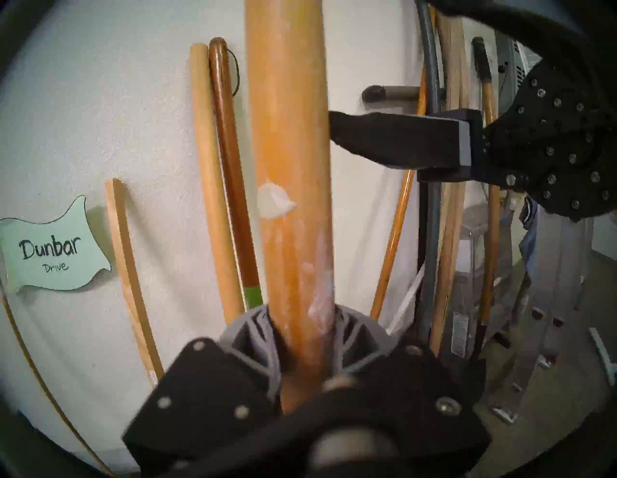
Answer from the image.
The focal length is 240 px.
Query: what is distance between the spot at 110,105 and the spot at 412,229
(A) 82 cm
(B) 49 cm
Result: A
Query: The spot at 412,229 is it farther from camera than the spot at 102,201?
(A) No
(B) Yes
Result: B
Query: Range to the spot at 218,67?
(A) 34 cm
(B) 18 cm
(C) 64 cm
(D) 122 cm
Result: A
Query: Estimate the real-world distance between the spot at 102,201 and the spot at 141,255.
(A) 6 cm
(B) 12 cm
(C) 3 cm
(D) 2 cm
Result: B
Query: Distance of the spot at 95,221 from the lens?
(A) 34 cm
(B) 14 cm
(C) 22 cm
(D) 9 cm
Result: A
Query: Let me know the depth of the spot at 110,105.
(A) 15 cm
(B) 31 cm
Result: B
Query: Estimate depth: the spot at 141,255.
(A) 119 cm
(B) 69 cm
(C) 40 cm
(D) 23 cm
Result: C
